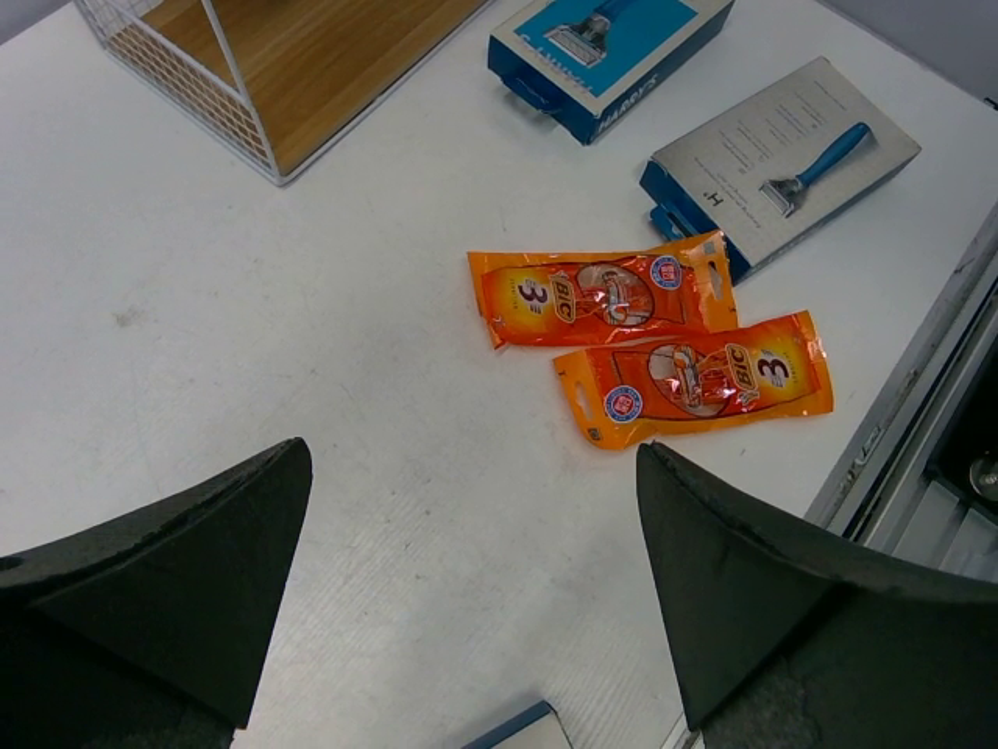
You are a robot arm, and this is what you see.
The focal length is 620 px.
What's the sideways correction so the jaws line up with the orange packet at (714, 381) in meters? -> right: 0.150
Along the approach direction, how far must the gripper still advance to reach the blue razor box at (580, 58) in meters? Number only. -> 0.420
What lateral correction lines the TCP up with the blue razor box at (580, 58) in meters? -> right: 0.066
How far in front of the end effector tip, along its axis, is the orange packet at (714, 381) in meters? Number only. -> 0.182
